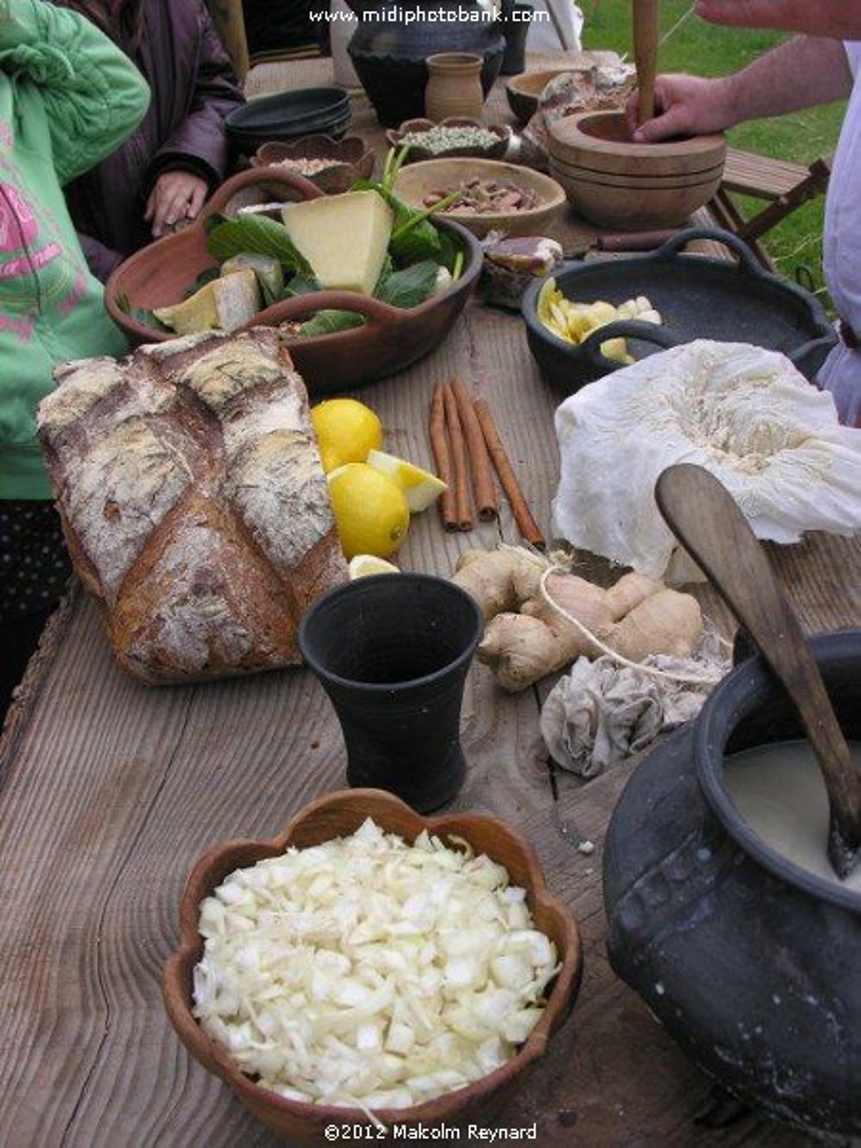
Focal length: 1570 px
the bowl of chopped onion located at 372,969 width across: 19.1 centimetres.
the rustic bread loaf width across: 20.9 centimetres.
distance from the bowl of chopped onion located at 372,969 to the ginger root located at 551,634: 30.1 centimetres.
